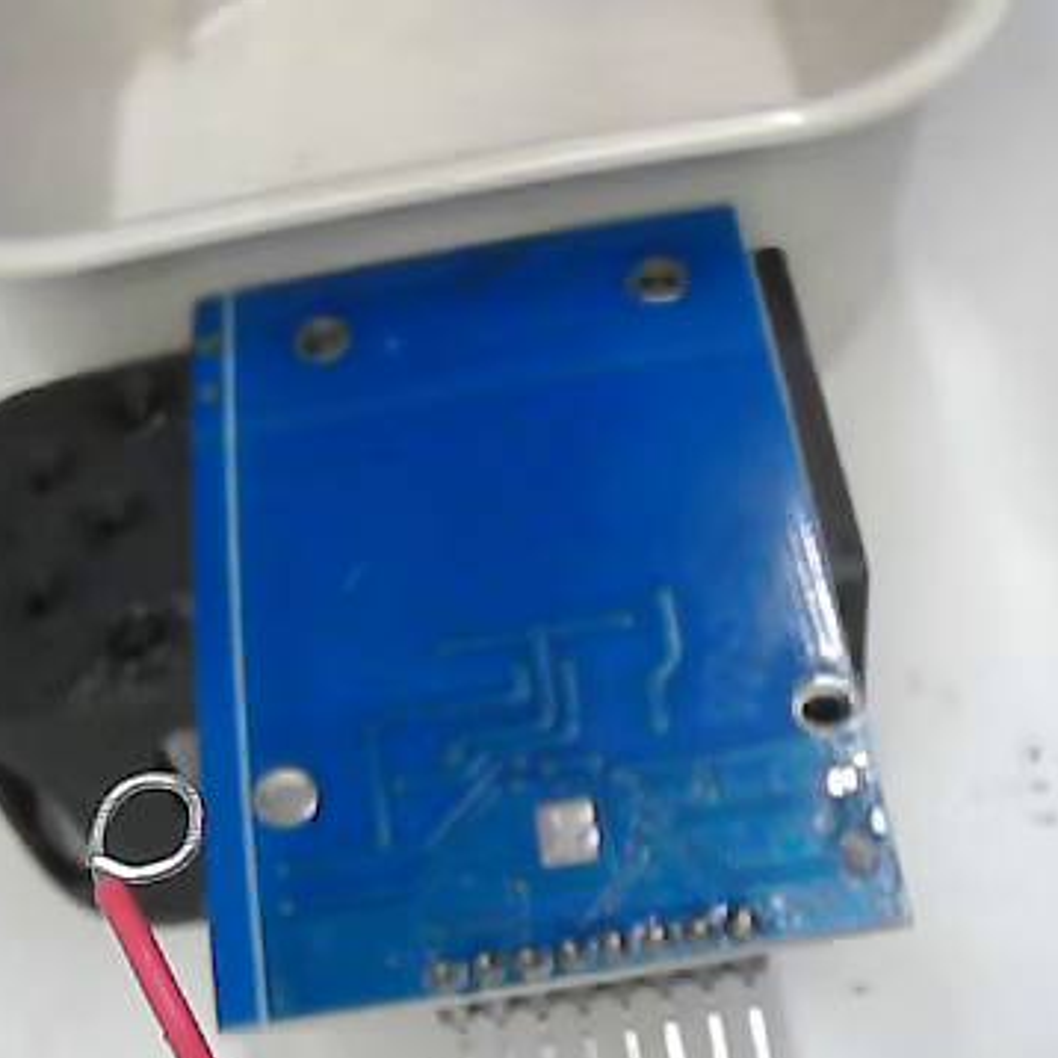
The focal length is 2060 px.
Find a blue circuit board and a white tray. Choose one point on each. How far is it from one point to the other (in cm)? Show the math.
Blue circuit board: pixel (515, 601), depth ≈ 25.5 cm
White tray: pixel (31, 134), depth ≈ 37.6 cm
Offset in the image plane ≈ 15.2 cm
Depth offset = 37.6 - 25.5 = 12.1 cm
Total distance = sqrt(offset in the image plane^2 + depth offset^2) = sqrt(15.2^2 + 12.1^2) = 19.4 cm
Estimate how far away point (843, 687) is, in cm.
24.4
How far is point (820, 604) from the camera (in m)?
0.25
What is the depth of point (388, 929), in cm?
23.7
